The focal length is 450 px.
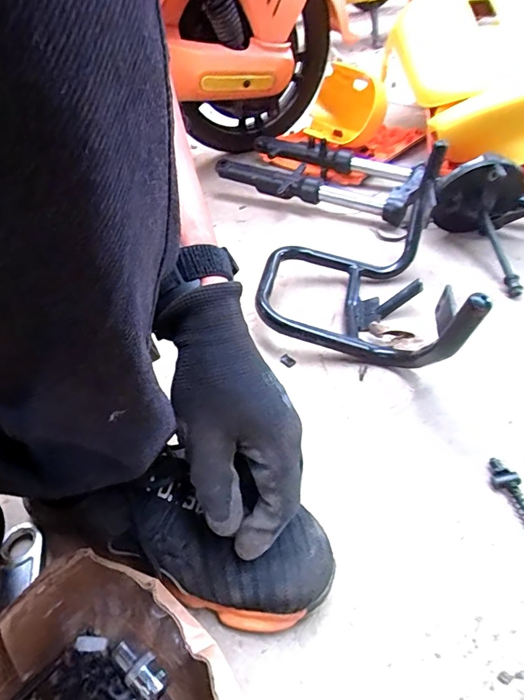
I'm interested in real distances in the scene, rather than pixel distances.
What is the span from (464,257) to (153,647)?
621 millimetres

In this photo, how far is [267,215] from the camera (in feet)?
2.738

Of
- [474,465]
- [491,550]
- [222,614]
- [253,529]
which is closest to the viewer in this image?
[253,529]

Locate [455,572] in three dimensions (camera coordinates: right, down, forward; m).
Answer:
(0.148, 0.169, 0.341)

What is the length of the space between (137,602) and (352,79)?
1.057 m

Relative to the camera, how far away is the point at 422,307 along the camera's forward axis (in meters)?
0.602

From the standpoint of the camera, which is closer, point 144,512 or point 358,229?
point 144,512

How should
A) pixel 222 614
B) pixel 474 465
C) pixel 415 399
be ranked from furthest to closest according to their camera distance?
pixel 415 399
pixel 474 465
pixel 222 614

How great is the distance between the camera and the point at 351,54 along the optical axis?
1931 mm

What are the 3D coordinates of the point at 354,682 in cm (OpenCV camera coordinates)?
(6.1, 21.8, 29.4)

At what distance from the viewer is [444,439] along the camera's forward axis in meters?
0.432

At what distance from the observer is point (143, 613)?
0.299m

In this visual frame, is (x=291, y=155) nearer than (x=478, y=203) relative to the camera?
No

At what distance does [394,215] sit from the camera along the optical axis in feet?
2.429

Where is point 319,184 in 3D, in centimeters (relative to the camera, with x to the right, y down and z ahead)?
(9.9, -28.5, 77.3)

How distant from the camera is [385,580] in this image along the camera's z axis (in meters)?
0.344

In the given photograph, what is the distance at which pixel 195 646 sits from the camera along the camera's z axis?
0.244 meters

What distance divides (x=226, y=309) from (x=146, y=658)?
0.752 ft

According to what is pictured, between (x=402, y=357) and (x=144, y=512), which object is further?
(x=402, y=357)

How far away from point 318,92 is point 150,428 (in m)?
1.099

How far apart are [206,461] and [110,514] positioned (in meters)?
0.088

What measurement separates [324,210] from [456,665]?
0.682 meters

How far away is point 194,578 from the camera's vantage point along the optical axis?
0.303 metres
